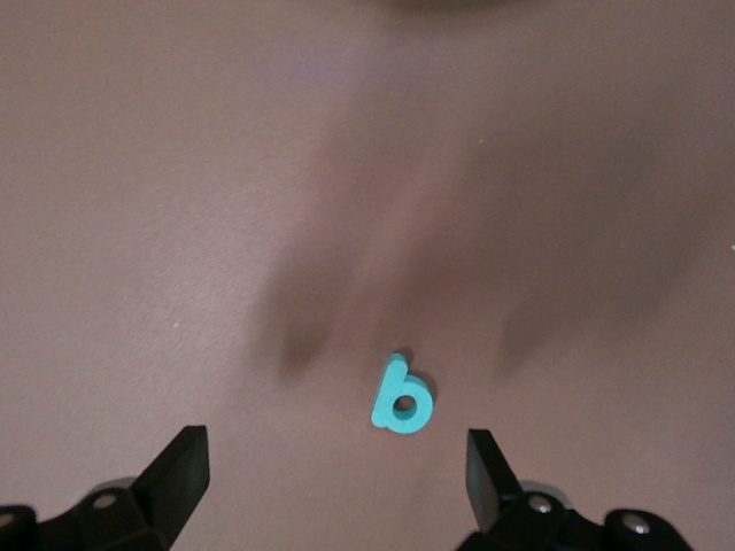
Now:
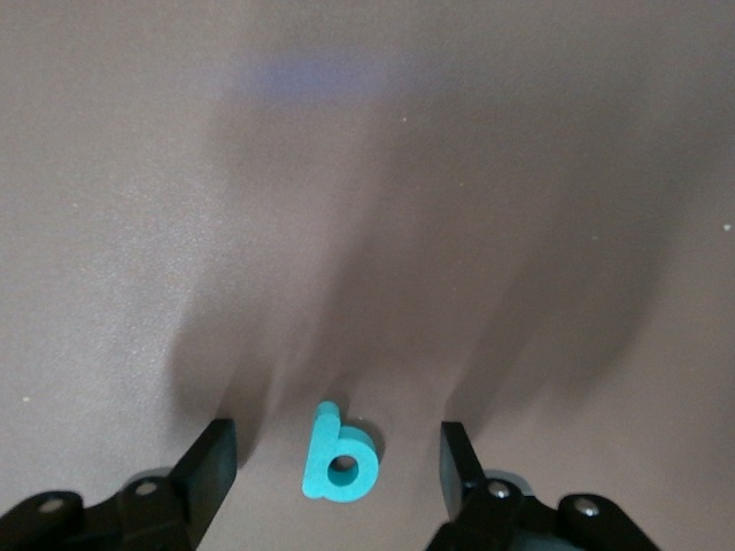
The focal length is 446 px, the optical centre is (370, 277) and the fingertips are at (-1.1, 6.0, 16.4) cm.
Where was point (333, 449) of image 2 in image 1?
[399, 390]
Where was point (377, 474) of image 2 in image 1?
[431, 413]
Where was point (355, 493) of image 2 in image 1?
[412, 426]
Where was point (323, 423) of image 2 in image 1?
[393, 368]
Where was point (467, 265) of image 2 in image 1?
[515, 259]
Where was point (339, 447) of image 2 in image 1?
[404, 388]
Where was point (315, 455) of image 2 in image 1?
[384, 393]
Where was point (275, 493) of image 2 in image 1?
[348, 420]
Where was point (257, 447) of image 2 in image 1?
[338, 384]
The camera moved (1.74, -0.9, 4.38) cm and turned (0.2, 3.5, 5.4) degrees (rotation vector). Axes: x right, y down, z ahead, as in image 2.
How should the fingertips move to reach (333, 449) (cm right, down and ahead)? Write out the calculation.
Match in image 1: (399, 390)
Lens distortion: small
Without the rotation = (399, 390) rotated by (-0.2, -3.5, -5.4) degrees = (382, 389)
Parallax in y = 389 - 449 = -60 px
Pixels from centre = 389 - 277 = 112 px
Depth = (focal length * move down - pixels from centre * move ahead) / parallax = (446 * (-0.9) - 112 * 4.38) / (-60) = (-401.4 - 490.56) / (-60) = -891.96 / (-60) = 14.9 cm
Right of the camera = (x - centre x) * depth / focal length = (333 - 370) * 14.9 / 446 = -1.2 cm
Down from the camera = (y - centre y) * depth / focal length = (449 - 277) * 14.9 / 446 = 5.7 cm
From the fingertips = (right, down, depth) - fingertips = (-1.2, 5.7, 14.9) - (-1.1, 6.0, 16.4) = (-0.1, -0.3, -1.5) cm
Between the fingers? yes
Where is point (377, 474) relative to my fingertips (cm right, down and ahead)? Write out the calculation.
Match in image 1: (431, 413)
Lens distortion: small
Without the rotation = (431, 413) rotated by (-0.2, -3.5, -5.4) degrees = (416, 409)
Parallax in y = 409 - 474 = -65 px
Pixels from centre = 409 - 277 = 132 px
Depth = (focal length * move down - pixels from centre * move ahead) / parallax = (446 * (-0.9) - 132 * 4.38) / (-65) = (-401.4 - 578.16) / (-65) = -979.56 / (-65) = 15.1 cm
Right of the camera = (x - centre x) * depth / focal length = (377 - 370) * 15.1 / 446 = 0.2 cm
Down from the camera = (y - centre y) * depth / focal length = (474 - 277) * 15.1 / 446 = 6.7 cm
From the fingertips = (right, down, depth) - fingertips = (0.2, 6.7, 15.1) - (-1.1, 6.0, 16.4) = (1.3, 0.7, -1.3) cm
Between the fingers? yes
